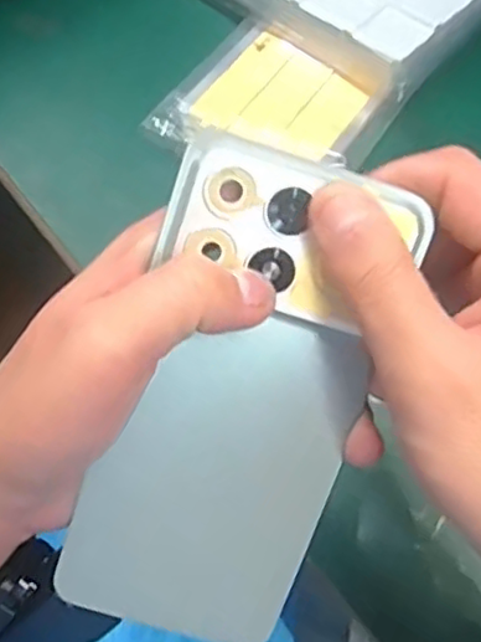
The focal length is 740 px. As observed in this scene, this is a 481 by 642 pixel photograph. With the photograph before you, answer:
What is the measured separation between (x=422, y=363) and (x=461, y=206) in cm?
4.6

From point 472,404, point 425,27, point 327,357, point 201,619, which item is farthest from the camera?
point 425,27

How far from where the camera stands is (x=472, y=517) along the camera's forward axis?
0.192 meters

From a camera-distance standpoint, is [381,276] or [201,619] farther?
[201,619]

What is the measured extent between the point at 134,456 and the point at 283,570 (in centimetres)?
6.1

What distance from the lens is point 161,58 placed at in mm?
581

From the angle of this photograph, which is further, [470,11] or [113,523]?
[470,11]

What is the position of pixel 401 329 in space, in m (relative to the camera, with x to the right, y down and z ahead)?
(0.040, 0.002, 0.188)

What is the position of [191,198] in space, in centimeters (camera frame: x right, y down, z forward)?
(-1.4, -3.4, 20.3)

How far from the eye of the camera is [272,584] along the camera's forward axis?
9.54 inches

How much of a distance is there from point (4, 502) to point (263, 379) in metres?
0.083

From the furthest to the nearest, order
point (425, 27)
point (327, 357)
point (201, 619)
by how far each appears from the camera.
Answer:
point (425, 27), point (201, 619), point (327, 357)

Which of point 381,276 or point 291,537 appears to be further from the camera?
point 291,537

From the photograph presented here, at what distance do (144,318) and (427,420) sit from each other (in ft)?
0.246

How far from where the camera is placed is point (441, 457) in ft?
0.617

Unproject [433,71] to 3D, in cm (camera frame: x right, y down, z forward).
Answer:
(11.8, -15.3, 45.3)

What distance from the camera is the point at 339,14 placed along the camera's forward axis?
1.478 feet

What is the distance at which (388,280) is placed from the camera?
18.9 cm

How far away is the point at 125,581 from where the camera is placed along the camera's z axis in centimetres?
24.5

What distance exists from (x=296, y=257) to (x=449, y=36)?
30.4 cm

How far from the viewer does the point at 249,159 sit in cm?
20.2

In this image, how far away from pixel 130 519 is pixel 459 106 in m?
0.337

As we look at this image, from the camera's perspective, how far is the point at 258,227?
0.206 metres
